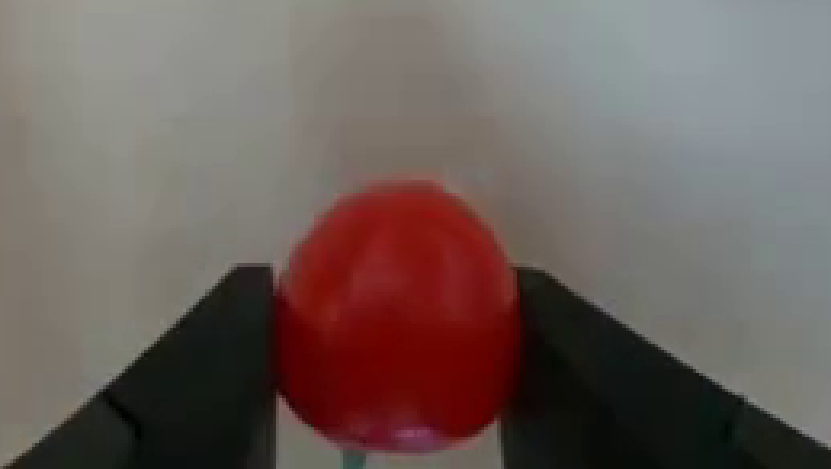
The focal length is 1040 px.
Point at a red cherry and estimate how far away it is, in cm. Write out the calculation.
Pixel: (399, 332)
Opposite edges: (396, 184), (396, 448)
Size in pixels = 448 - 184 = 264 px
True size ≈ 2.4 cm
Depth = focal length * true size / size in pixels = 1040 * 2.4 / 264 = 9.5 cm
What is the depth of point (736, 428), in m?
0.07
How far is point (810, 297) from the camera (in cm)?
10.9
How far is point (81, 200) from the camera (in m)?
0.12
